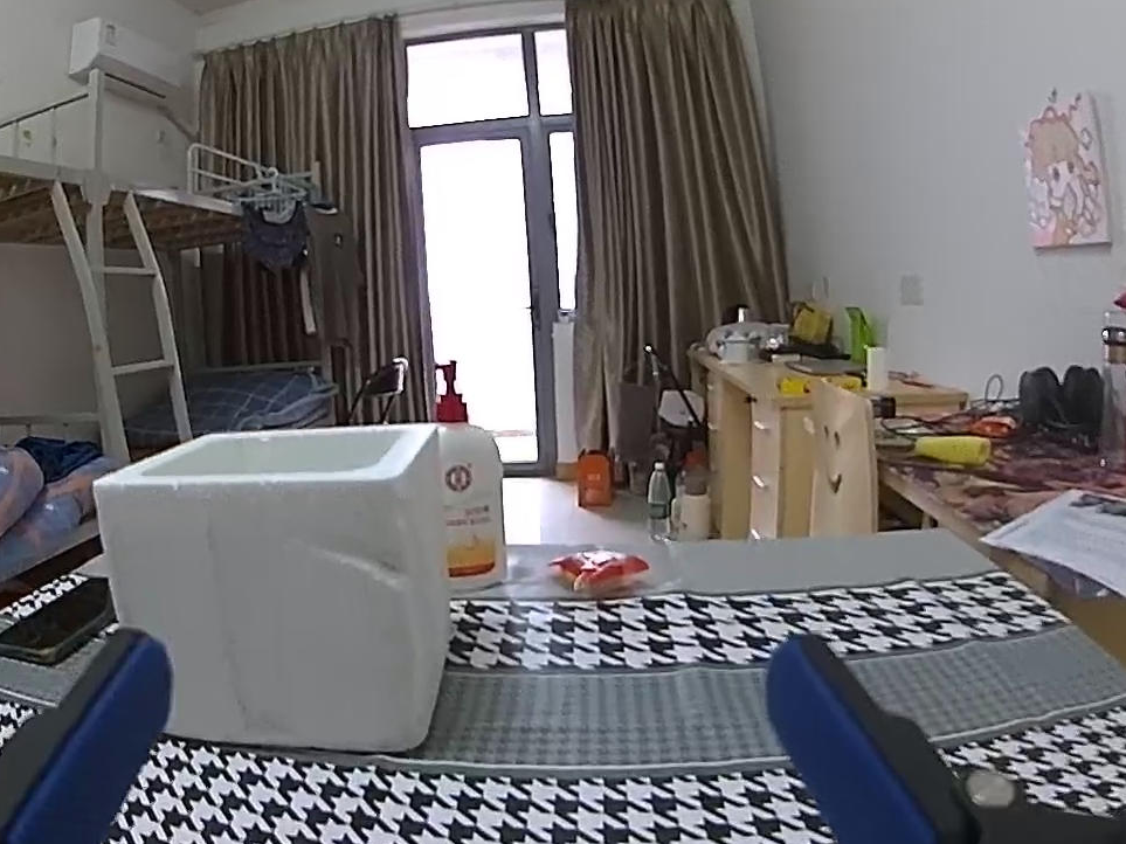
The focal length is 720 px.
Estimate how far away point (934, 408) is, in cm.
158.6
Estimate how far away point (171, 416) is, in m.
3.31
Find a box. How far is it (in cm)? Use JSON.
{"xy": [287, 560], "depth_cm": 35.0}
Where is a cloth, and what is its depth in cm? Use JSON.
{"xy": [676, 191], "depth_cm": 356.3}
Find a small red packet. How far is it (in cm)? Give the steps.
Pixel: (592, 571)
Opposite edges: (552, 571), (646, 571)
Apparent size = 646 - 552 = 94 px
True size: about 8.3 cm
Depth = focal length * true size / apparent size = 720 * 8.3 / 94 = 63.6 cm
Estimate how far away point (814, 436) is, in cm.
123.2
